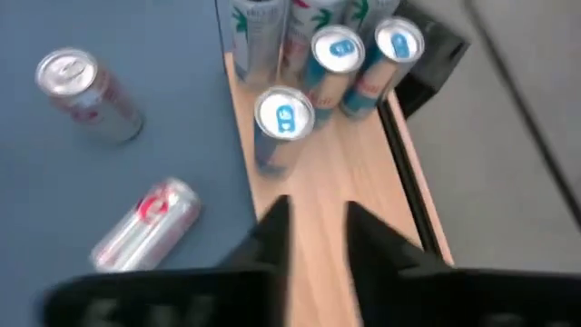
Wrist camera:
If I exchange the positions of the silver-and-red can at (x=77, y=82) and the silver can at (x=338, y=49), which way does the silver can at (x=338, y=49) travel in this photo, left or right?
left
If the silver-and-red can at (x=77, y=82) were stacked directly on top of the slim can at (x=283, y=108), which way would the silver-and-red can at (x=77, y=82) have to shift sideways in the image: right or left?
right
